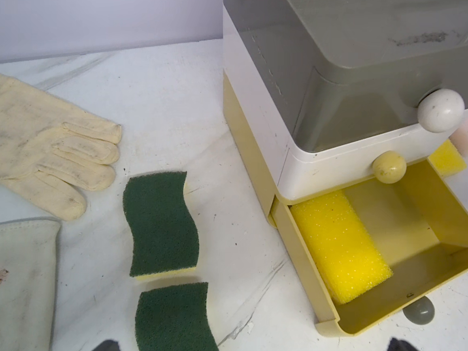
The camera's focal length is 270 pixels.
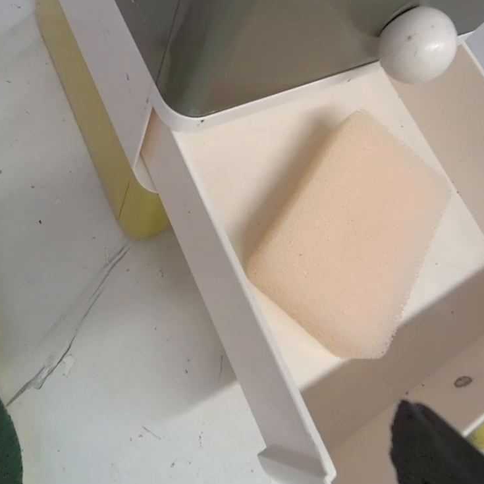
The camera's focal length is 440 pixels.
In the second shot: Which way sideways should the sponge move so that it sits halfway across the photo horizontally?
left
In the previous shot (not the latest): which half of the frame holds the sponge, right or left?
left
